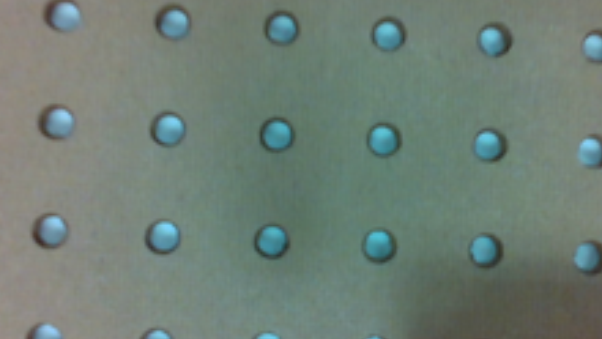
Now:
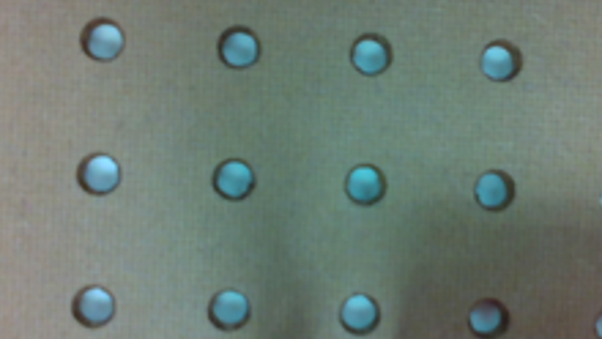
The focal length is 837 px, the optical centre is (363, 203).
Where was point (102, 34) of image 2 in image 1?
[167, 124]
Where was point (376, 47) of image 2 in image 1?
[388, 133]
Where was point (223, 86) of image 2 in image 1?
[263, 166]
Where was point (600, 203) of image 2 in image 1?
[574, 261]
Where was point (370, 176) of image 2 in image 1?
[383, 238]
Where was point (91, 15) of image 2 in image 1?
[159, 109]
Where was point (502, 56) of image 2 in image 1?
[491, 140]
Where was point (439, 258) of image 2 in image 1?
[440, 307]
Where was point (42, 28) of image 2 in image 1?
[119, 120]
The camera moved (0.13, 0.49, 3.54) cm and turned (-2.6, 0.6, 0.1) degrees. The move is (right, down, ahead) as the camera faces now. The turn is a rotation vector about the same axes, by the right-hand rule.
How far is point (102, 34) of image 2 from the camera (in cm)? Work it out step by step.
Same point in image 1: (167, 124)
Lens distortion: small
Corrected for the turn = (167, 124) rotated by (2.6, -0.6, -0.1) degrees = (156, 86)
Shift in x = 156 - 102 = 54 px
Pixels from centre = 156 - 363 = -207 px
Depth = (focal length × move right - pixels from centre × move ahead) / shift = (837 × 0.13 - (-207) × 3.54) / 54 = (108.81 - (-732.78)) / 54 = 841.59 / 54 = 15.6 cm
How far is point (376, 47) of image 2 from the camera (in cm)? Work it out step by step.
Same point in image 1: (388, 133)
Lens distortion: small
Corrected for the turn = (388, 133) rotated by (2.6, -0.6, -0.1) degrees = (379, 95)
Shift in y = 95 - 47 = 48 px
Pixels from centre = 95 - 203 = -108 px
Depth = (focal length × move down - pixels from centre × move ahead) / shift = (837 × 0.49 - (-108) × 3.54) / 48 = (410.13 - (-382.32)) / 48 = 792.45 / 48 = 16.5 cm
